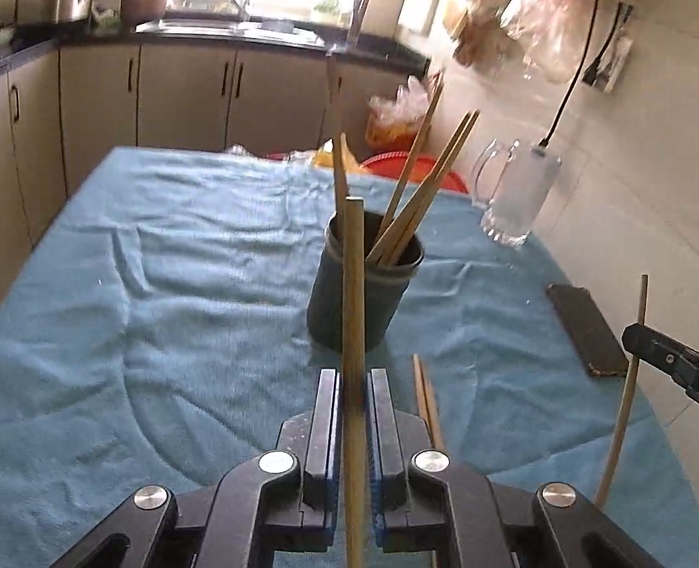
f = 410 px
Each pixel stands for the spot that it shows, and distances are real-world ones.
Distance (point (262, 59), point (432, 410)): 1.362 metres
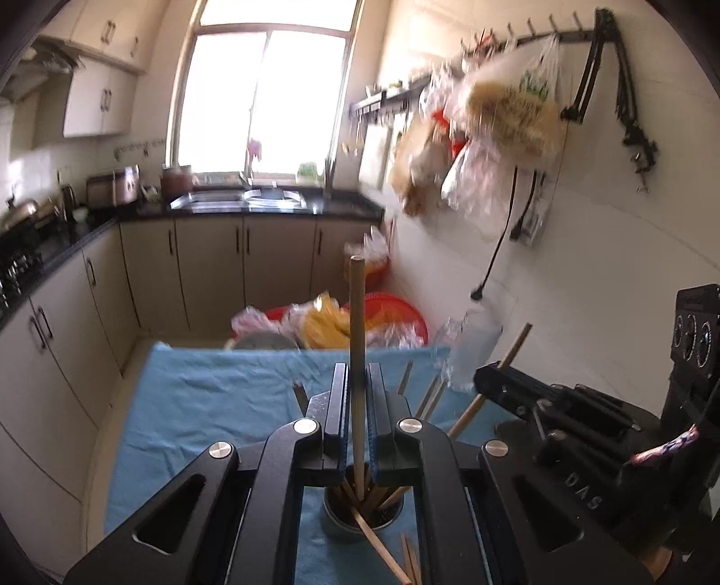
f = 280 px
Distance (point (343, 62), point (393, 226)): 1.281 metres
